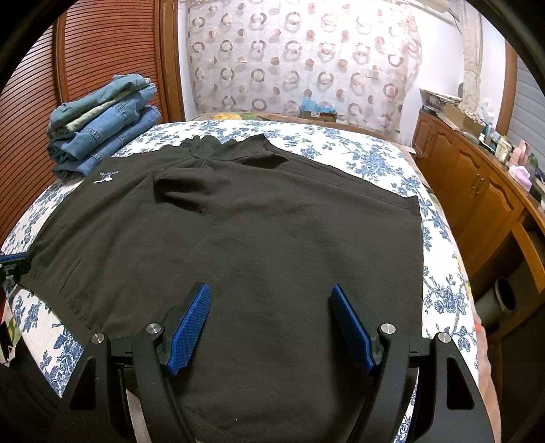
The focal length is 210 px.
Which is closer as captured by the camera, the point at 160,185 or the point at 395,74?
the point at 160,185

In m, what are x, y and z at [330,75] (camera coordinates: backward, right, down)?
(-1.518, 0.526, -1.432)

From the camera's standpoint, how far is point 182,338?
78mm

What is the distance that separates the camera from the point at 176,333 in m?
0.075

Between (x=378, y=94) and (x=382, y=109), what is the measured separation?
149 millimetres

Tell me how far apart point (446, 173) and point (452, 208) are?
281 millimetres

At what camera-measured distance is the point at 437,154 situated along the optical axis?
123.9 cm

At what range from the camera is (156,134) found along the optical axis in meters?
0.385

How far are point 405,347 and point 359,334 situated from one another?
21 mm

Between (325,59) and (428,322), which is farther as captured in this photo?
(325,59)

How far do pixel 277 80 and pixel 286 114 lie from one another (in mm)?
364

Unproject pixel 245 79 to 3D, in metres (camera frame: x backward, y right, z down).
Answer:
(-1.727, -0.258, -1.516)

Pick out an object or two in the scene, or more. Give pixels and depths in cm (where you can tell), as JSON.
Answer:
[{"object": "wooden dresser", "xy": [477, 191]}, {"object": "pants", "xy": [108, 133], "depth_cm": 28.9}]

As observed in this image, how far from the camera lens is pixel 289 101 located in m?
1.798

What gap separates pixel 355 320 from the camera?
0.282 ft

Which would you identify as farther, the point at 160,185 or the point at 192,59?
the point at 192,59

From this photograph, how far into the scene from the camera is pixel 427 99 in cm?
130.3

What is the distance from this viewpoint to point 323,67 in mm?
1483
